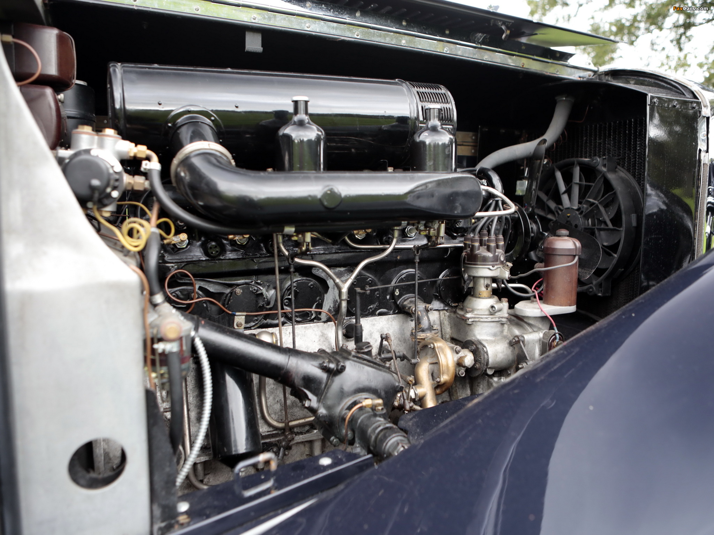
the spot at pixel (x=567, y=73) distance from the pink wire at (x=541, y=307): 39.6 centimeters.
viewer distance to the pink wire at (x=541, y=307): 108.3 centimeters.
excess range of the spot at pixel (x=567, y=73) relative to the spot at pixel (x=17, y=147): 57.5 centimeters.
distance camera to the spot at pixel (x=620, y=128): 112.0 centimeters.
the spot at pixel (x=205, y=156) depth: 69.3 centimeters.
